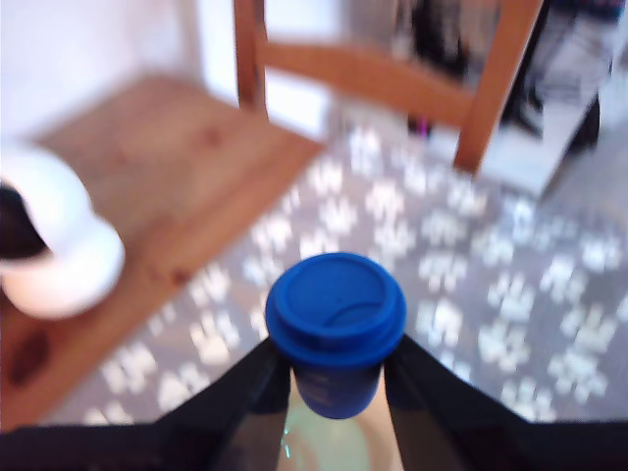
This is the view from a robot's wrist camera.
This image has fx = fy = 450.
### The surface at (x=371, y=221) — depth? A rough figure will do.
about 0.34 m

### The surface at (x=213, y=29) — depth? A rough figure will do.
about 0.56 m

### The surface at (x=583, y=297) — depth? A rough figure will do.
about 0.30 m

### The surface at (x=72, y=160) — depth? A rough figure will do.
about 0.40 m

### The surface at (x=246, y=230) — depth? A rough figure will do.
about 0.34 m

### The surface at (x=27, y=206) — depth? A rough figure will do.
about 0.25 m

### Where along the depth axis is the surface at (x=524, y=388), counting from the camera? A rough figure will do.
about 0.26 m

